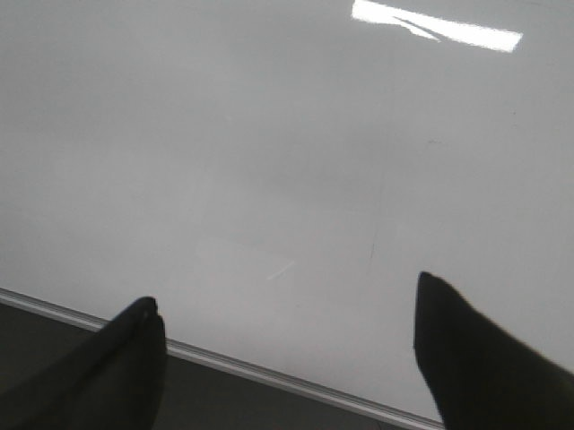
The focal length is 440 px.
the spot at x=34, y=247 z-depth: 16.7 inches
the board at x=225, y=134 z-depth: 13.2 inches
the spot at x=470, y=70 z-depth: 11.1 inches
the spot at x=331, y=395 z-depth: 15.4 inches
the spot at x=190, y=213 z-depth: 14.6 inches
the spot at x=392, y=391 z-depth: 15.4 inches
